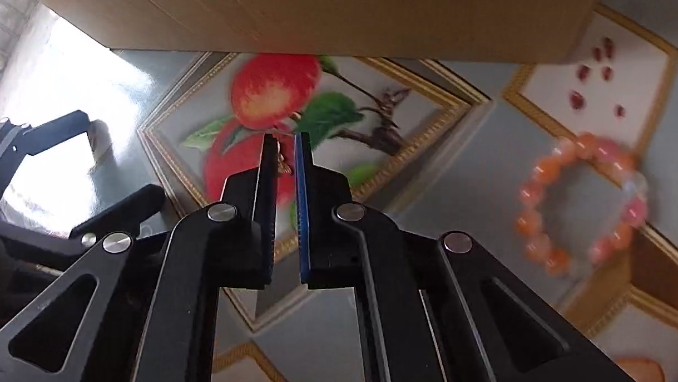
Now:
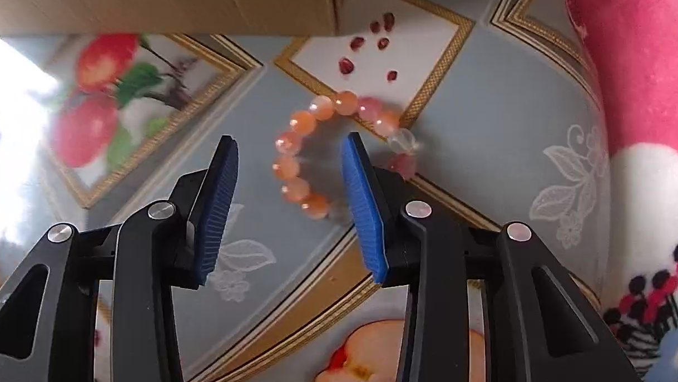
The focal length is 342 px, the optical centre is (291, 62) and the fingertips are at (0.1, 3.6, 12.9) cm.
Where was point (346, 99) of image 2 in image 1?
[587, 142]
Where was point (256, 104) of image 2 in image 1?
[487, 148]
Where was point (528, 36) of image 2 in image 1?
out of view
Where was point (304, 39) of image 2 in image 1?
[530, 67]
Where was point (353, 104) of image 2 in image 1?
[592, 147]
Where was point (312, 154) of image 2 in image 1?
[553, 205]
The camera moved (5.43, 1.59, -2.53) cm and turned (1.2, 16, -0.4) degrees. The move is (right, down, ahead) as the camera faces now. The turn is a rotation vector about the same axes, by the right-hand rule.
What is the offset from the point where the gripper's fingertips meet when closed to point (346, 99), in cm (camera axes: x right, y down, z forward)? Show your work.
Same point in image 1: (587, 142)
Lens distortion: too large to triangulate
Estimated depth ≈ 13.1 cm
Right of the camera = (x − centre x) × depth / focal length = (346 − 291) × 13.1 / 342 = 2.1 cm
Down from the camera = (y − centre y) × depth / focal length = (99 − 62) × 13.1 / 342 = 1.4 cm
Offset = (right, down, depth) − fingertips = (2.1, 1.4, 13.1) − (0.1, 3.6, 12.9) = (2.0, -2.2, 0.2) cm
If I closed now, would that point be between the fingertips? no
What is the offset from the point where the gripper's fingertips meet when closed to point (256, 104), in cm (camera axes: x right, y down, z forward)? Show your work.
Same point in image 1: (487, 148)
Lens distortion: too large to triangulate
Estimated depth ≈ 14.7 cm
Right of the camera = (x − centre x) × depth / focal length = (256 − 291) × 14.7 / 342 = -1.5 cm
Down from the camera = (y − centre y) × depth / focal length = (104 − 62) × 14.7 / 342 = 1.8 cm
Offset = (right, down, depth) − fingertips = (-1.5, 1.8, 14.7) − (0.1, 3.6, 12.9) = (-1.6, -1.8, 1.8) cm
If I closed now, would that point be between the fingertips? no
